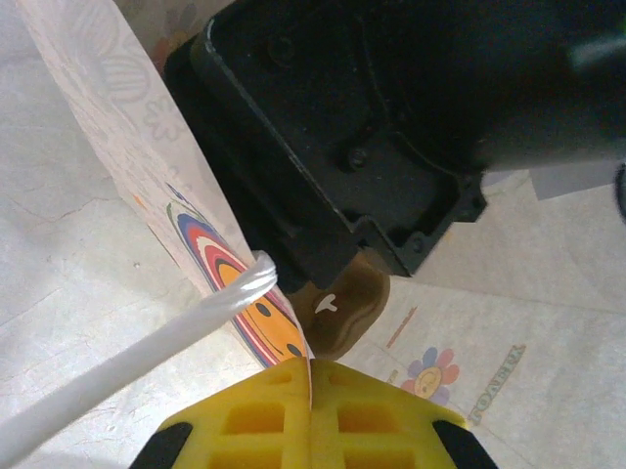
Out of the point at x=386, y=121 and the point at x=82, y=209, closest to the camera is the point at x=386, y=121.
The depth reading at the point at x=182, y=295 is 12.2 in.
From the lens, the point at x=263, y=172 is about 3.1 in away.
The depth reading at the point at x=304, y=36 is 2.6 in.
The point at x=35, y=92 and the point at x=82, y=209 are 3.7 in apart.
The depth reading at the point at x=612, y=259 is 15.9 in.
